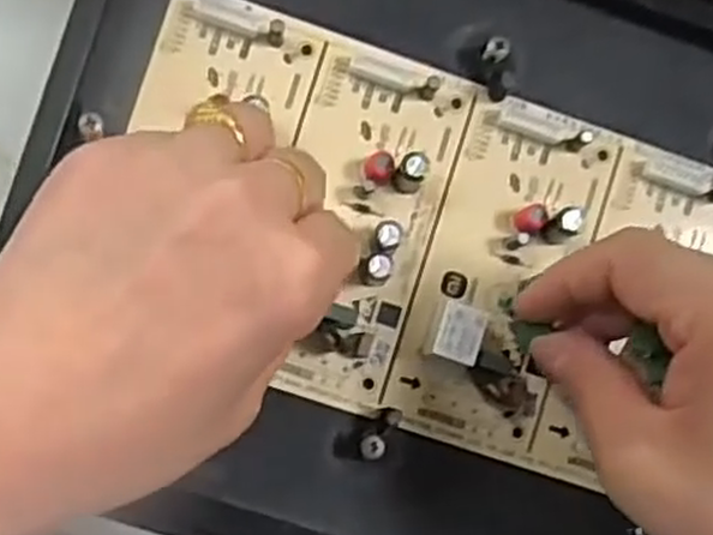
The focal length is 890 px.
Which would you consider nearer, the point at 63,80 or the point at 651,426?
the point at 651,426

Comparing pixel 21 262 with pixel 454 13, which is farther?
pixel 454 13

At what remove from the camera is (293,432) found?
1.006 ft

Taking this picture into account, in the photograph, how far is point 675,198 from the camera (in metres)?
0.34

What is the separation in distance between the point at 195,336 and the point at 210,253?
1.9cm

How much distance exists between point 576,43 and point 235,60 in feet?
0.41

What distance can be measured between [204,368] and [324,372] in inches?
4.19

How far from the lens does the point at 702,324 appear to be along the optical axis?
0.24m

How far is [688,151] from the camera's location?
1.129ft

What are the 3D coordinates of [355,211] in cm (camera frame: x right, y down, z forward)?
(-0.1, -1.8, 32.0)

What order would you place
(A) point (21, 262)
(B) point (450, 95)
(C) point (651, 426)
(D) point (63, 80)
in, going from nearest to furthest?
(A) point (21, 262) → (C) point (651, 426) → (D) point (63, 80) → (B) point (450, 95)

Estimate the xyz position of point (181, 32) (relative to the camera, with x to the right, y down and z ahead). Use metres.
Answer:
(-0.062, -0.080, 0.319)

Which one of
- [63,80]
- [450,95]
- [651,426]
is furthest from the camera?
[450,95]

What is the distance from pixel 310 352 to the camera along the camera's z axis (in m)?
0.31

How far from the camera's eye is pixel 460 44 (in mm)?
336

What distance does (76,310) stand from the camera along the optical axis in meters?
0.20

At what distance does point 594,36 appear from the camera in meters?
0.35

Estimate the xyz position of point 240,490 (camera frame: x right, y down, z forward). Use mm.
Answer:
(-40, 78, 301)

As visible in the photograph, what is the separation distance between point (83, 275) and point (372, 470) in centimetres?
14.4

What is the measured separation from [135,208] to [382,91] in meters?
0.14

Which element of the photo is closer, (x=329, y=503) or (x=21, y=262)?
(x=21, y=262)

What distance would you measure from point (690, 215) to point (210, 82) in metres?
0.18

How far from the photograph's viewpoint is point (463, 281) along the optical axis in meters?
0.32
